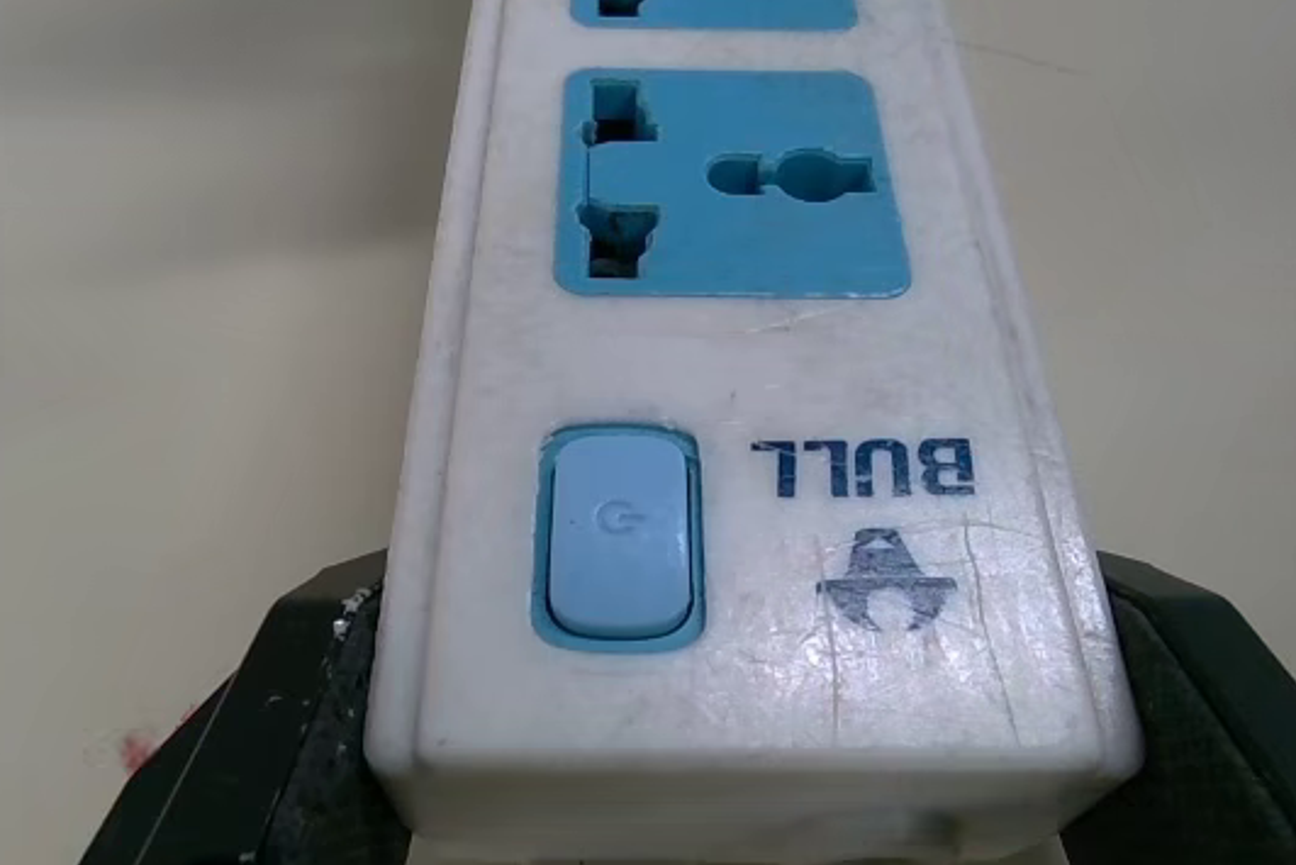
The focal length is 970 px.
the pale blue switch at (619,542) depth from viewpoint:
2.9in
required jaw opening for the pale blue switch at (619,542):
0.4in
